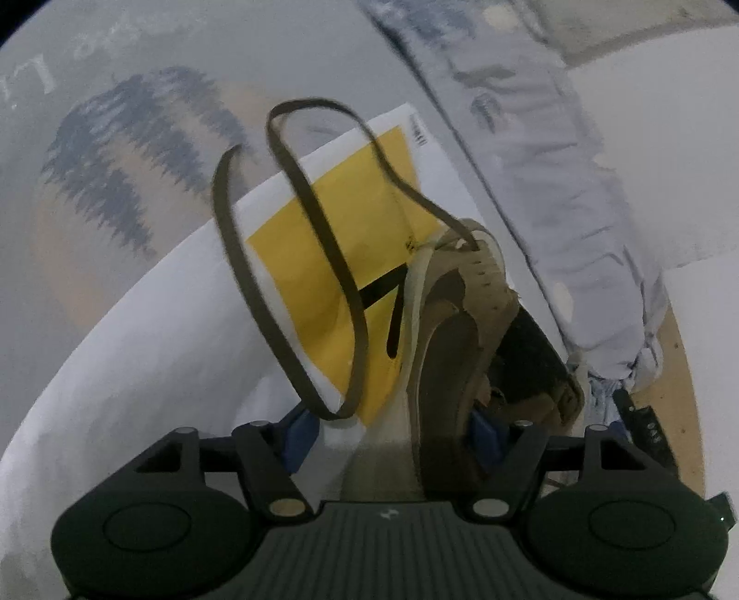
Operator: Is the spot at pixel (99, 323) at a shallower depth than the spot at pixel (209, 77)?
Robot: yep
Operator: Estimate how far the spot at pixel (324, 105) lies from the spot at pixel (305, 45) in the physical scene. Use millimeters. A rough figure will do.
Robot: 73 mm
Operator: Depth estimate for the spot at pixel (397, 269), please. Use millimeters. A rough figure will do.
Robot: 231 mm
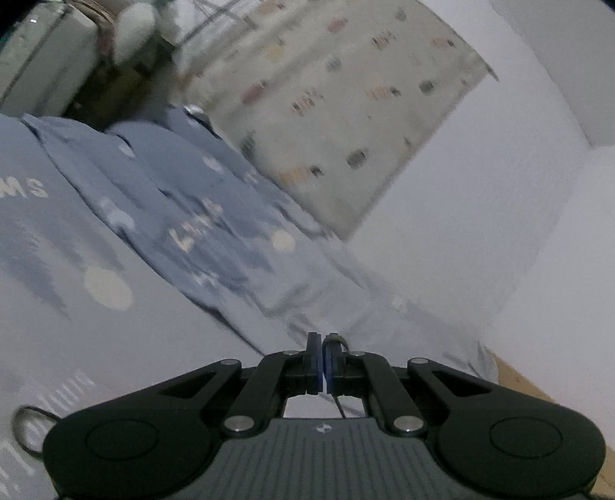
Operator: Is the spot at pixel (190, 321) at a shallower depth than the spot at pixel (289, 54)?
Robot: yep
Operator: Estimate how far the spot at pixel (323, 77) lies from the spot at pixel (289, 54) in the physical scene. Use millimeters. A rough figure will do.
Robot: 211 mm
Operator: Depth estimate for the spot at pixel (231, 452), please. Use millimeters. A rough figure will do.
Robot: 48 mm
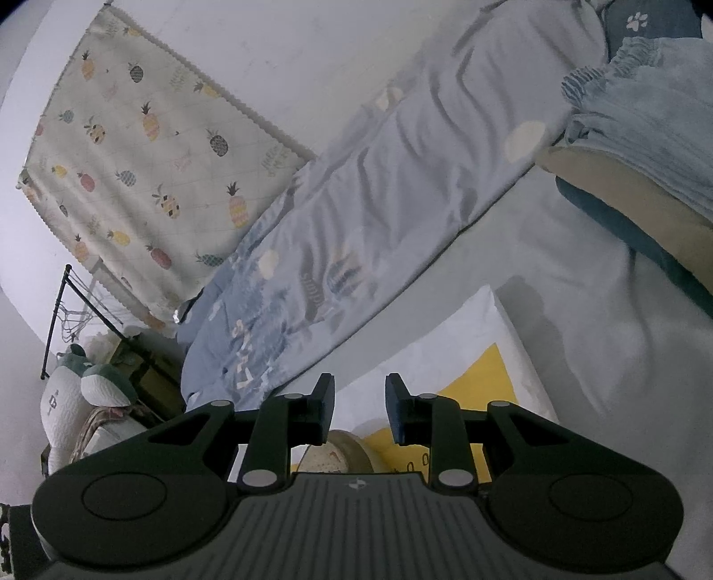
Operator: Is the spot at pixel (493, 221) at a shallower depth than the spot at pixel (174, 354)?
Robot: yep
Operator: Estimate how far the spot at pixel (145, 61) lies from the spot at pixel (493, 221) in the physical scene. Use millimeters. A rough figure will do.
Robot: 1515 mm
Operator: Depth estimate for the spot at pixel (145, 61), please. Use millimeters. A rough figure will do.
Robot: 928 mm
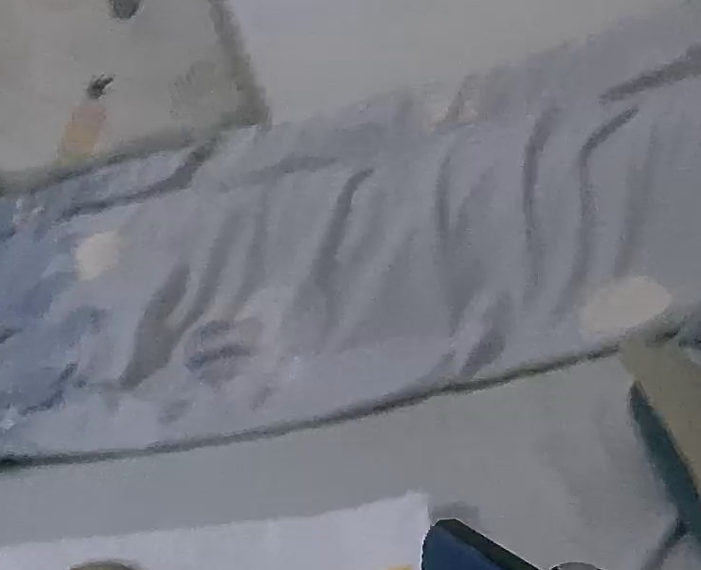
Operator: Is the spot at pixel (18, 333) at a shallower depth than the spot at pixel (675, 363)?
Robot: nope
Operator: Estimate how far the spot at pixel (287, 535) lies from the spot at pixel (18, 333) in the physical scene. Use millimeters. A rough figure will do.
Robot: 654 mm
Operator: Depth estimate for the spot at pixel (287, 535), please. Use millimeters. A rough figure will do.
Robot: 412 mm
